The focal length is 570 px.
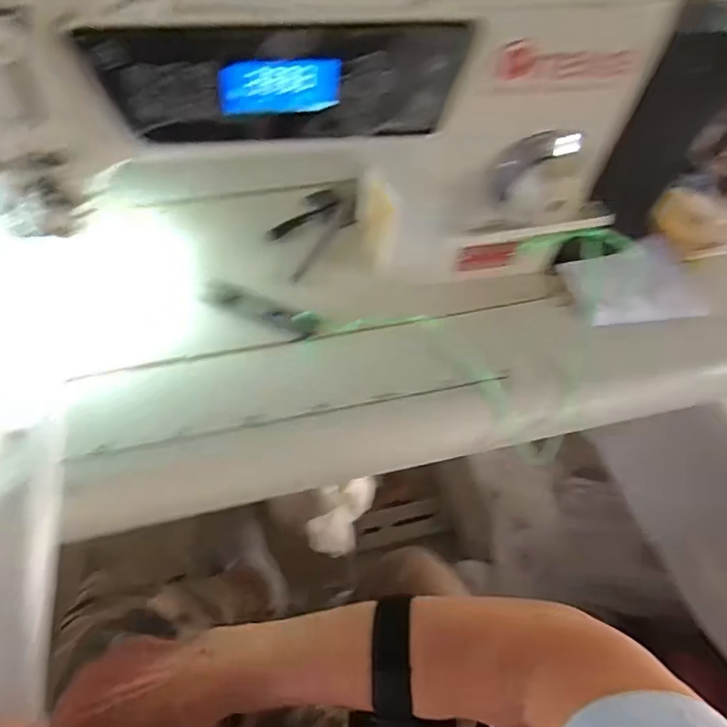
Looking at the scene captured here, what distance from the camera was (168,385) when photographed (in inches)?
16.22

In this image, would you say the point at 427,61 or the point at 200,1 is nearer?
the point at 200,1

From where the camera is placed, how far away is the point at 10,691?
0.982ft

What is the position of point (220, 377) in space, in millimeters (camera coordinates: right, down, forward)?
(-109, 12, 426)

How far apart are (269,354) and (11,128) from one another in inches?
8.28

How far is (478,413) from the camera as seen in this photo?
0.429m

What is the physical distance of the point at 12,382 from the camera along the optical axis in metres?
0.367

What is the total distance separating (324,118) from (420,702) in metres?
0.331

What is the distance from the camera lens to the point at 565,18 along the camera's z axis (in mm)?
336

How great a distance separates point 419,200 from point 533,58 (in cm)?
11.7

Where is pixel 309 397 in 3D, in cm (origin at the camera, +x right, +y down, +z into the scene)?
(-4.2, 2.8, 43.6)

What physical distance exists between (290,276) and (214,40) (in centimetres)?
20.3

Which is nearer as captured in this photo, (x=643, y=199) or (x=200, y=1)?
(x=200, y=1)

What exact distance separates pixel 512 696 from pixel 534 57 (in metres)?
0.353

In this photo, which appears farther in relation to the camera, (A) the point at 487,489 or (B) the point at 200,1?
(A) the point at 487,489

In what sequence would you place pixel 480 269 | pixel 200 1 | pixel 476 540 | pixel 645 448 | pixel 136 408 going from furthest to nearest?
pixel 476 540
pixel 645 448
pixel 480 269
pixel 136 408
pixel 200 1

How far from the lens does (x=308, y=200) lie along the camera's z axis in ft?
1.745

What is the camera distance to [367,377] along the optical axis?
43.6 cm

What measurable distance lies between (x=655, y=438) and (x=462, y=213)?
0.473 meters

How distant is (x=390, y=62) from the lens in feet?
1.061

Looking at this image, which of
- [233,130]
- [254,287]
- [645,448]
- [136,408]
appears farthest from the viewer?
[645,448]

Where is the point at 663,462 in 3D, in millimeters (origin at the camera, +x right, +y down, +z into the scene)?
(377, 127, 719)

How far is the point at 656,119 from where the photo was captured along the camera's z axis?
0.458 meters
